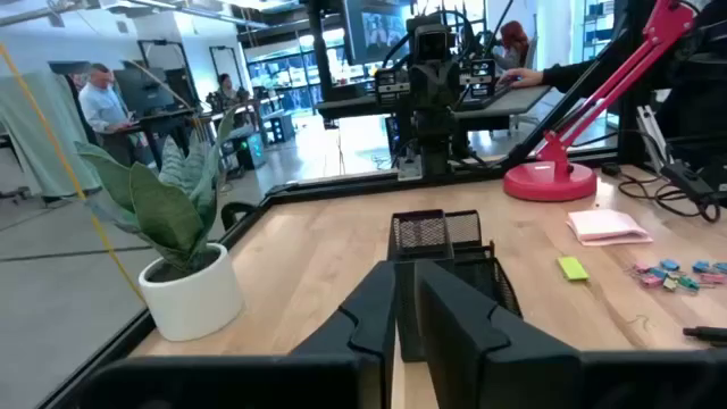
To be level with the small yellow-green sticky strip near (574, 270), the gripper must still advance 257 mm.
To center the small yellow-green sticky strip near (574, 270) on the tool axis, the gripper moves 216 mm to the right and 145 mm down.
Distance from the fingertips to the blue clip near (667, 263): 416 mm.
